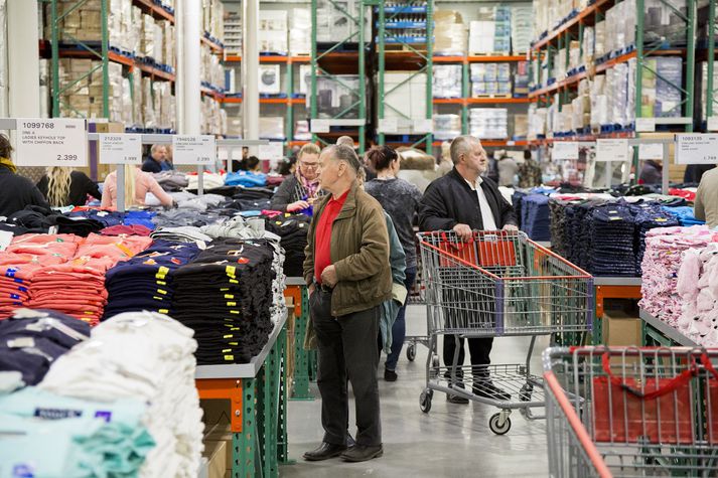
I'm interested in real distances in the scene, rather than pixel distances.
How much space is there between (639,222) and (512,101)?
16.1 m

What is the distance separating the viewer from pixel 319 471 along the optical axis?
18.1ft

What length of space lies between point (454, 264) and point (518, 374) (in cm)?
119

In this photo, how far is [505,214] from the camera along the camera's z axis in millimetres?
7023

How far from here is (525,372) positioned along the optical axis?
6.83 meters

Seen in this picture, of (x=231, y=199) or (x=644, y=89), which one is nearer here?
(x=231, y=199)

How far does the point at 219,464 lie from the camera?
4.21m

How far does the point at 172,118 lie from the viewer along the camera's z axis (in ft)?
54.5

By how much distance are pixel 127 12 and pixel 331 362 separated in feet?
30.0

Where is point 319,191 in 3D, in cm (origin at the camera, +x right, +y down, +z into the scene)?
(-31, -38, 775)

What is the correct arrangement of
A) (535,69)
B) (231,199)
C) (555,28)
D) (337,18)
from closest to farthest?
1. (231,199)
2. (337,18)
3. (555,28)
4. (535,69)

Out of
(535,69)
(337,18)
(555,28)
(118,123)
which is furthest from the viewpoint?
(535,69)

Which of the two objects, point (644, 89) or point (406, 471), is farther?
point (644, 89)

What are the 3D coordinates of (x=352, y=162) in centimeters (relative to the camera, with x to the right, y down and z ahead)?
(-3, -43, 541)

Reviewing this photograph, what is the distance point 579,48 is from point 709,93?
4.28 metres

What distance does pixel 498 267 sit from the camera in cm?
658

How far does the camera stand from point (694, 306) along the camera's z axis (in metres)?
4.64

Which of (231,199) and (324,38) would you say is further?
(324,38)

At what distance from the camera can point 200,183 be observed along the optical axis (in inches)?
358

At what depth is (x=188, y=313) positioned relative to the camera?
3980 mm

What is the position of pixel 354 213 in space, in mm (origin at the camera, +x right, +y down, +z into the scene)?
(-22, -138, 5332)

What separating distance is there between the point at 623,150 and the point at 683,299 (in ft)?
15.2

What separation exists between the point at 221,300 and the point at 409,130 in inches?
425
